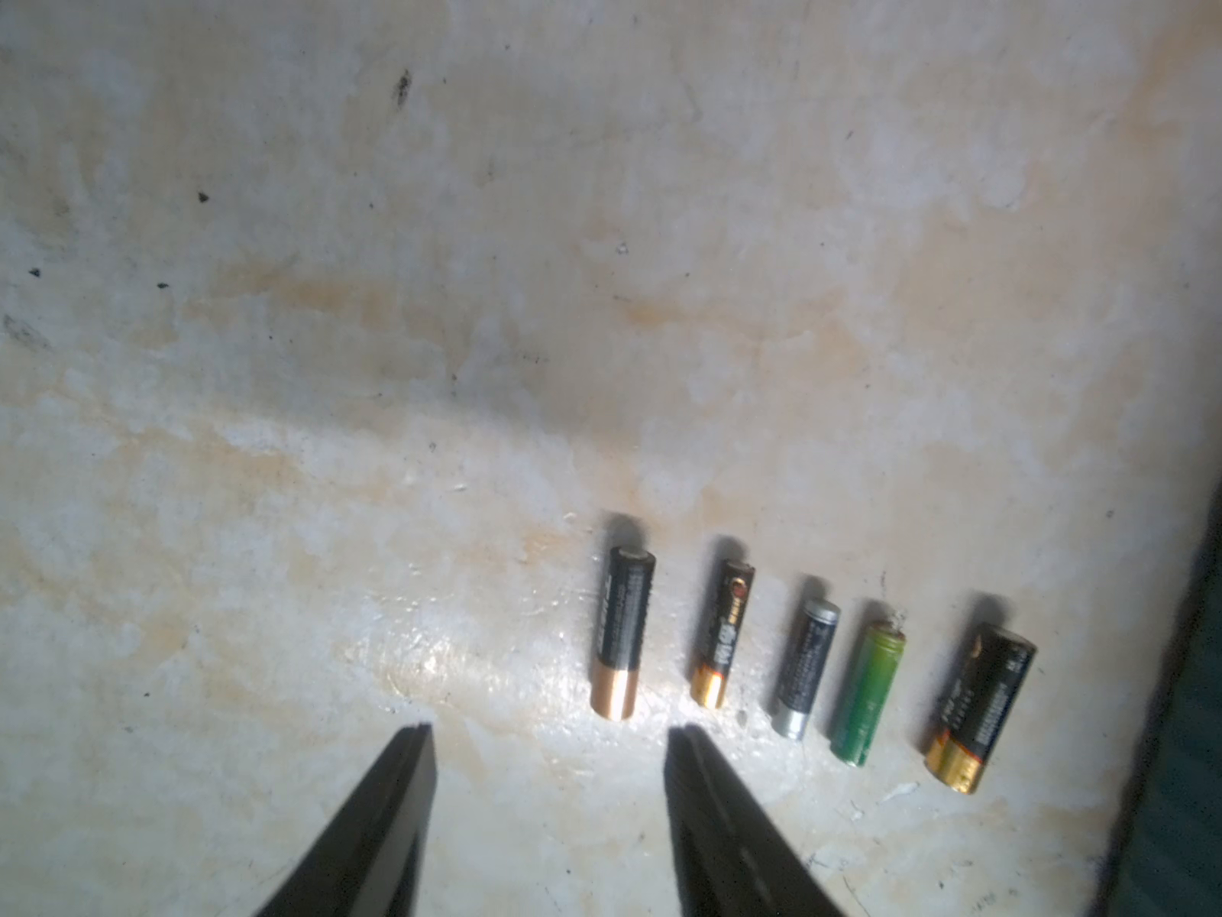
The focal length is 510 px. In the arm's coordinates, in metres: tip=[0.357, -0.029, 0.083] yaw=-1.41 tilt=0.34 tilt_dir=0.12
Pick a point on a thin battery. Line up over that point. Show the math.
Thin battery: pixel (802, 670)
Spot straight below the gripper: (560, 600)
Offset right in the image ≈ 0.075 m
Offset up in the image ≈ -0.019 m
Image right, in the arm's axes = (cos(yaw), sin(yaw)) = (cos(-1.41), sin(-1.41)) = (0.160, -0.987)
Image up, in the arm's axes = (-sin(yaw), cos(yaw)) = (0.987, 0.160)
Move = offset right · image right + offset up · image up = 0.075 · (0.160, -0.987) + (-0.019) · (0.987, 0.160) = (-0.007, -0.077) m
Goal = tip + move = (0.357, -0.029) + (-0.007, -0.077) = (0.350, -0.106) m
Distance to move = √((-0.007)² + (-0.077)²) = 0.077 m
Lined up before moving (within 0.02 m)? 0.077 ≥ 0.02, so no
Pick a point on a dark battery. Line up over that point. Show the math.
Dark battery: pixel (1000, 657)
Spot straight below the gripper: (560, 600)
Offset right in the image ≈ 0.133 m
Offset up in the image ≈ -0.013 m
Image right, in the arm's axes = (cos(yaw), sin(yaw)) = (cos(-1.41), sin(-1.41)) = (0.160, -0.987)
Image up, in the arm's axes = (-sin(yaw), cos(yaw)) = (0.987, 0.160)
Move = offset right · image right + offset up · image up = 0.133 · (0.160, -0.987) + (-0.013) · (0.987, 0.160) = (0.008, -0.133) m
Goal = tip + move = (0.357, -0.029) + (0.008, -0.133) = (0.365, -0.162) m
Distance to move = √(0.008² + (-0.133)²) = 0.133 m
Lined up before moving (within 0.02 m)? 0.133 ≥ 0.02, so no
